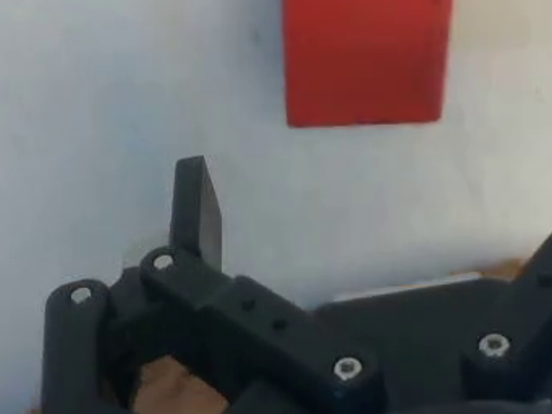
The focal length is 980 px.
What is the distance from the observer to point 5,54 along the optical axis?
0.352m

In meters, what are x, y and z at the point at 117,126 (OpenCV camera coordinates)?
(-0.059, -0.030, 0.370)

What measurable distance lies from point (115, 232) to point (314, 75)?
13.8cm

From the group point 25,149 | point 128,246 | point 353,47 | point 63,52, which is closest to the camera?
point 353,47

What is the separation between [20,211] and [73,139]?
4.3cm

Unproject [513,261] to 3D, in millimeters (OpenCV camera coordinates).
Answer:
(98, 22, 408)

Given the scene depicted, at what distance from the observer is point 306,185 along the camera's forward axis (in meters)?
0.386

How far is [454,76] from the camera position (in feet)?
1.173

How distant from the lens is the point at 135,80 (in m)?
0.358

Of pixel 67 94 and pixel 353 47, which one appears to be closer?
pixel 353 47

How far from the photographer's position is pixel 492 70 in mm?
356

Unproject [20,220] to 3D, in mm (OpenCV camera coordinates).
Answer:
(-104, 6, 397)

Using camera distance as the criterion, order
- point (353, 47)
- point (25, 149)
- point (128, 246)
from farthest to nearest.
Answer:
point (128, 246)
point (25, 149)
point (353, 47)

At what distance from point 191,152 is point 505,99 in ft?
0.385

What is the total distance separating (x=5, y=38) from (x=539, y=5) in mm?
184

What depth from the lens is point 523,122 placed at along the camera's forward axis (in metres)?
0.369

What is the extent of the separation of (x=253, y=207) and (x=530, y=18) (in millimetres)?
124

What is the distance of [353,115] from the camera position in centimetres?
30.6

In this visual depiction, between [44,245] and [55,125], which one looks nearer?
[55,125]

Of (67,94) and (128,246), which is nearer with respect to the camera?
(67,94)

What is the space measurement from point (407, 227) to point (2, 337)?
0.187 m

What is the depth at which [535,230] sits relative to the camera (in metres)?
0.399

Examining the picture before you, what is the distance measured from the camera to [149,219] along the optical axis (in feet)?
1.299
